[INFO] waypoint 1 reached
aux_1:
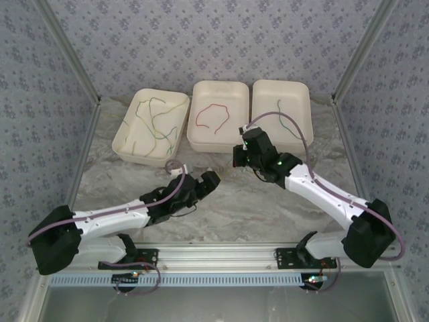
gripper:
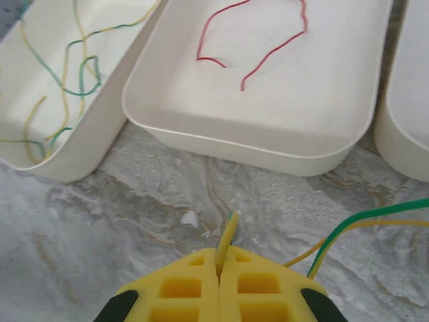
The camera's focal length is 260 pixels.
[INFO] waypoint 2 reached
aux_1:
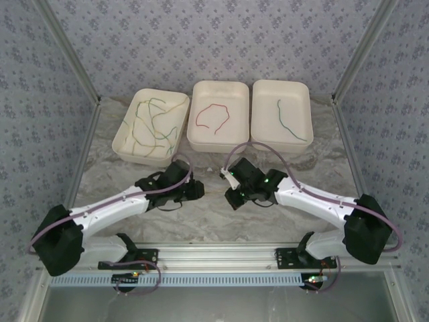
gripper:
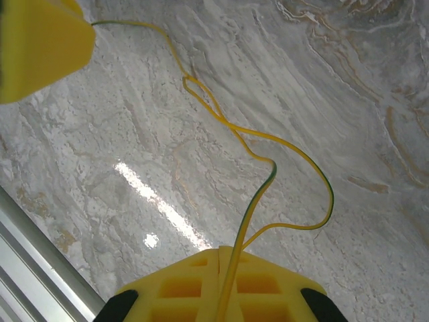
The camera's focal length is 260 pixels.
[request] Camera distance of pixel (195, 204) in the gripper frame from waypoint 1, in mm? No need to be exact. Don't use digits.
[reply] three hundred six millimetres
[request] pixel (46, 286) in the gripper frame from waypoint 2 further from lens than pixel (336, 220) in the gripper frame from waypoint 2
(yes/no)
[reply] yes
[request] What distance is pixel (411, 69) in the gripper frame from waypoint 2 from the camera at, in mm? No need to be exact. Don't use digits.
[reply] one hundred fifty-nine millimetres
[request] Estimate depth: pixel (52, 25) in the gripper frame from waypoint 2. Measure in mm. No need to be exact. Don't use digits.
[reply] seventy-eight millimetres
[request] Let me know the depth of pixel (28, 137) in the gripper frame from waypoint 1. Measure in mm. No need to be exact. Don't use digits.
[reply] four hundred twenty-four millimetres
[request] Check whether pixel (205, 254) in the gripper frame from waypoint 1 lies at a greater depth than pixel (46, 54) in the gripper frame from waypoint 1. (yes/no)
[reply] no
